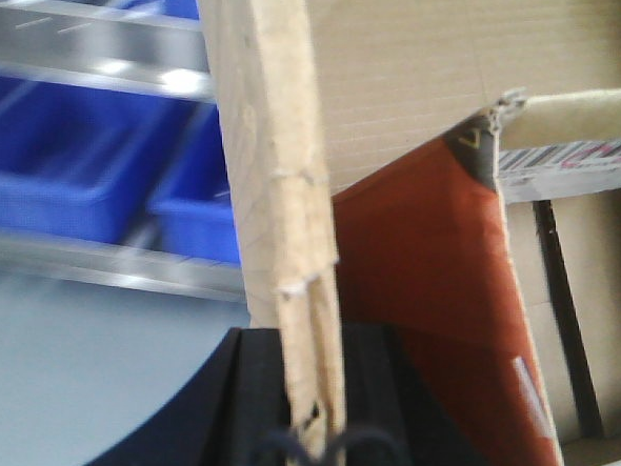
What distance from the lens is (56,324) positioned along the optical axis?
104.0cm

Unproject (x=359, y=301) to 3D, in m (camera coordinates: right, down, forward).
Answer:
(0.023, 0.032, 0.244)

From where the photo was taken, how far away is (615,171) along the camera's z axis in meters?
0.24

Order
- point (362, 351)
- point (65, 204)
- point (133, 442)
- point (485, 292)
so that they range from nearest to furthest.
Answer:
1. point (133, 442)
2. point (362, 351)
3. point (485, 292)
4. point (65, 204)

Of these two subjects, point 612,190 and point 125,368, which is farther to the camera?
point 125,368

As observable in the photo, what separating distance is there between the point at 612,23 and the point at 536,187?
14.7 centimetres

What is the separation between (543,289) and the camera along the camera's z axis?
292mm

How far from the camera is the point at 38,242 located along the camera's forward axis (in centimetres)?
97.4

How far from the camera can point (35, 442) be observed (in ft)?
3.28

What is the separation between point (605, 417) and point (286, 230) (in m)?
0.28

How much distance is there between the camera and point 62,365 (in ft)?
3.36

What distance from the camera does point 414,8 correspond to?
0.979 ft

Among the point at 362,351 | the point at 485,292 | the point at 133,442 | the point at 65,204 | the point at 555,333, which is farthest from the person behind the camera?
the point at 65,204

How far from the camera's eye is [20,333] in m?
1.03

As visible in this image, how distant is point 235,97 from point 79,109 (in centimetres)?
101.4

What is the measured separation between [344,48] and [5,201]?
0.87 m

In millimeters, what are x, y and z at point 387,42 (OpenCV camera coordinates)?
(44, -108, 293)

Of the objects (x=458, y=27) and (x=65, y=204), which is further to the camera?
(x=65, y=204)

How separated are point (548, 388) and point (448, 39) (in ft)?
0.66

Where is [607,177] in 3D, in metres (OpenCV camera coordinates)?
(0.142, -0.027, 0.252)

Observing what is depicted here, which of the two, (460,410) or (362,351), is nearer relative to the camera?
(362,351)

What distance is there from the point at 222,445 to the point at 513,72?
28.8 centimetres

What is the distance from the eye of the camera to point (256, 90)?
0.10 meters
